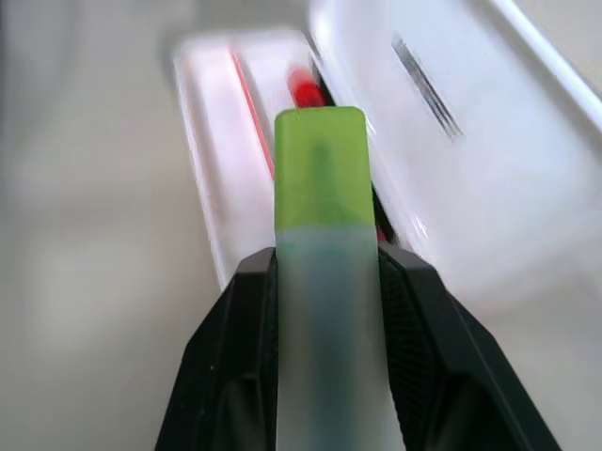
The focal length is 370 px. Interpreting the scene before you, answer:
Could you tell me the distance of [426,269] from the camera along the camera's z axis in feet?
0.25

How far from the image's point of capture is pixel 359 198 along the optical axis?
0.09 meters

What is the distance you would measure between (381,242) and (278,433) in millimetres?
51

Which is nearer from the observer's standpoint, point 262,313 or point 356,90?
point 262,313

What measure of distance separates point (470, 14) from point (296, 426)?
0.17m

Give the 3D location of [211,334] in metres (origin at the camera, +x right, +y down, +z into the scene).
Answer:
(-0.015, 0.019, 0.065)

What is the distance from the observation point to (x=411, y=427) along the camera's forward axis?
6.8 centimetres

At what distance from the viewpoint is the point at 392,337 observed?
7.6 cm

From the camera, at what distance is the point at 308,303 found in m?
0.08

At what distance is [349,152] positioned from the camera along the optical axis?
0.10 meters

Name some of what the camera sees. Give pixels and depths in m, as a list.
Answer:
- green marker [321, 244]: 0.088 m

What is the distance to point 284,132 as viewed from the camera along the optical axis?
101 millimetres

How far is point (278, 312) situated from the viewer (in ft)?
0.28

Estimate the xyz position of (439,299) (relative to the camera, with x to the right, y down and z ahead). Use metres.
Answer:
(0.026, 0.013, 0.067)

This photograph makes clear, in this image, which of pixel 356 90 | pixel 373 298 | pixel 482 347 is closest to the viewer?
pixel 482 347

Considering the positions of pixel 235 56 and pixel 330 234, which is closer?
pixel 330 234

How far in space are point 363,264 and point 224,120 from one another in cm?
18.3
